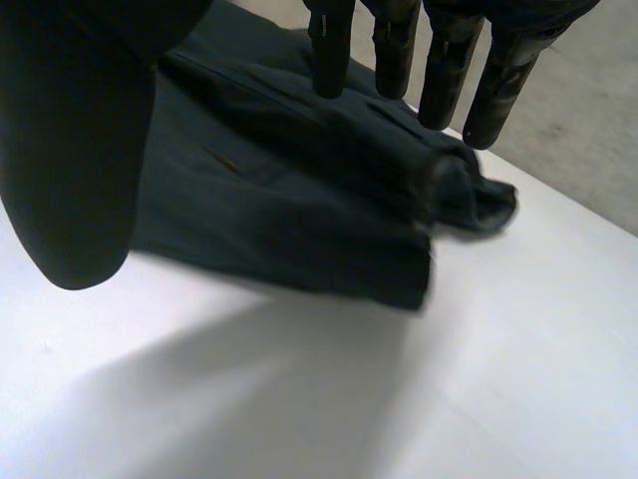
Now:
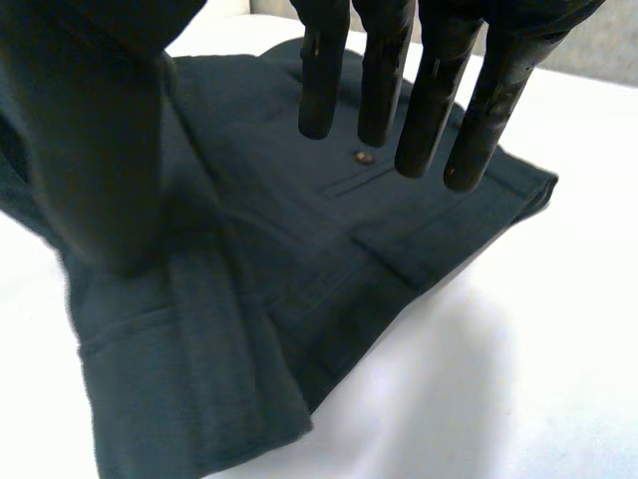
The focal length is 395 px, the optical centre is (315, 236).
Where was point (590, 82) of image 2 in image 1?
[501, 160]
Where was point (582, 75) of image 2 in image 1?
[497, 153]
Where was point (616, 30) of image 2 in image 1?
[529, 123]
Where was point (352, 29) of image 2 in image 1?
hidden
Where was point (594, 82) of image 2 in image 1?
[504, 162]
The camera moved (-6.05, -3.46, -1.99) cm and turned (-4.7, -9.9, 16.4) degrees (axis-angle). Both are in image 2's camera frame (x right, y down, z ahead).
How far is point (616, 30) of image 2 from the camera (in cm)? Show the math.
Same point in image 1: (529, 123)
Lens distortion: small
Without the rotation = (529, 123) rotated by (4.7, 9.9, -16.4) degrees = (582, -4)
Shift in x = 582 − 616 = -34 px
Pixels from centre = 582 − 315 = 267 px
Depth = (focal length × move right − pixels from centre × move ahead) ÷ shift = (395 × (-6.05) − 267 × (-1.99)) ÷ (-34) = (-2389.75 − (-531.33)) ÷ (-34) = -1858.42 ÷ (-34) = 54.7 cm
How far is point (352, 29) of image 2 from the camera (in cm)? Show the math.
Same point in image 1: hidden, so can't triangulate
Depth ≈ 80.0 cm
